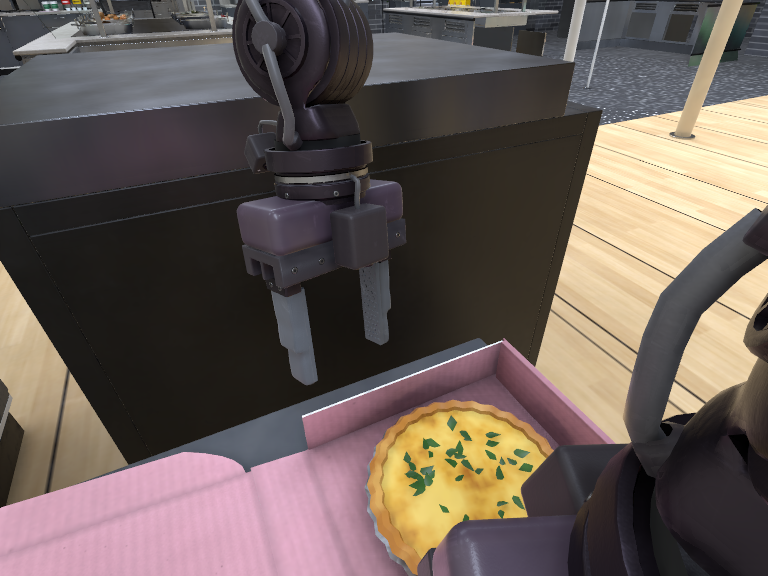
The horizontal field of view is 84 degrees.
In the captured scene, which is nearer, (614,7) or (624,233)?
(624,233)

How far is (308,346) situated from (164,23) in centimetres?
582.9

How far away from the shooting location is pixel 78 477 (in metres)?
1.280

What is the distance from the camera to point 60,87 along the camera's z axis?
63.6cm

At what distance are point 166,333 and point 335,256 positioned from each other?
51.5 cm

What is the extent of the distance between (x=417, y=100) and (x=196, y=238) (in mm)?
390

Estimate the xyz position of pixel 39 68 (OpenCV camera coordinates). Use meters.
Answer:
(-0.640, -0.408, 0.796)

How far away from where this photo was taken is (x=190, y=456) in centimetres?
36.3

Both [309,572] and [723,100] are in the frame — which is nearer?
[309,572]

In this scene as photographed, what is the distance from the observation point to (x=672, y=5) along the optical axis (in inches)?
318.05

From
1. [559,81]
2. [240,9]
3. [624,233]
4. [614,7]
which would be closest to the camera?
[240,9]

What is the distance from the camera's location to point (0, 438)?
1277 mm

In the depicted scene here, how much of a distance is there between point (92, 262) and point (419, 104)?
0.519 meters

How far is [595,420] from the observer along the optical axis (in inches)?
55.68

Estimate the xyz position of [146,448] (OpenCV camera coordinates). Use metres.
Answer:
(-0.433, 0.292, 0.781)

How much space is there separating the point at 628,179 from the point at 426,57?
112.56 inches

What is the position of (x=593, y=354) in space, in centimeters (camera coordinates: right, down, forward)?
(81.3, 25.8, 166.3)

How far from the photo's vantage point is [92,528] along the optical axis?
1.015 ft

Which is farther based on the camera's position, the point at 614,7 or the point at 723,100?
the point at 614,7

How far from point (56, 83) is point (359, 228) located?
694 mm

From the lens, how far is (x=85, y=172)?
52.0 centimetres

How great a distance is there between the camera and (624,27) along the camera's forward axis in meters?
8.997

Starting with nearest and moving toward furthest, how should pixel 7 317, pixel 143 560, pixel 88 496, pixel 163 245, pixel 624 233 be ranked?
pixel 143 560, pixel 88 496, pixel 163 245, pixel 7 317, pixel 624 233
